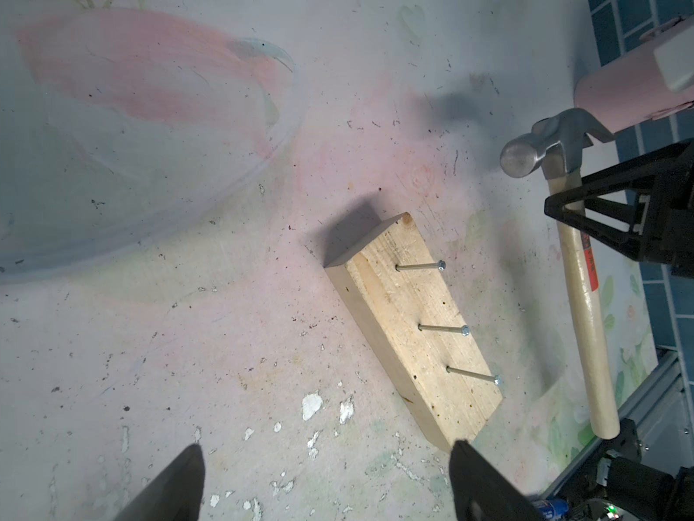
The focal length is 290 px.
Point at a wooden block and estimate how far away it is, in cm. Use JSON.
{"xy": [393, 301], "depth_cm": 24.1}
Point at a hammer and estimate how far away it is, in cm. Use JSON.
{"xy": [550, 148], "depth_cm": 23.3}
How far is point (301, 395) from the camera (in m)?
0.247
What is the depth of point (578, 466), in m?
0.409
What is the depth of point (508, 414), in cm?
35.4
